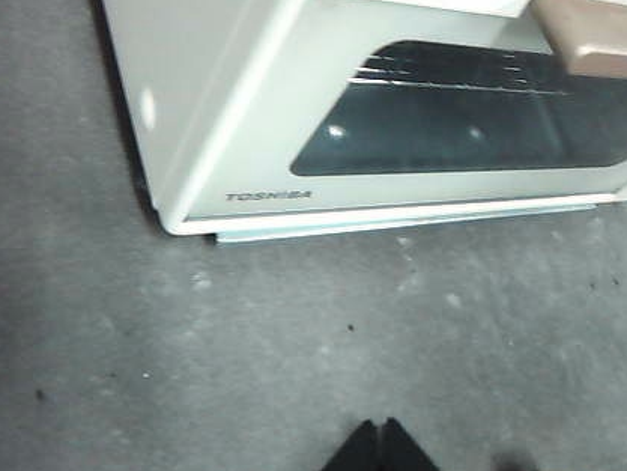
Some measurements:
side shift to align with the handle near column 599, row 38: right by 6.8cm
TCP to the handle near column 599, row 38 along tool axis: 12.4cm
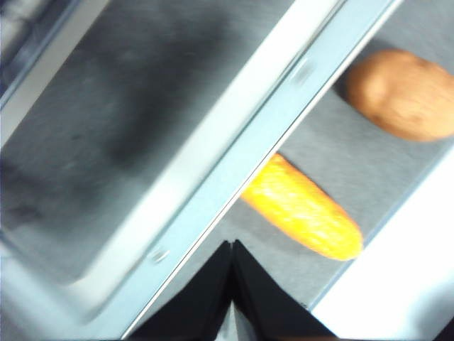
side shift to align with the orange corn cob: right by 3.8cm
TCP to the orange corn cob along tool axis: 11.1cm
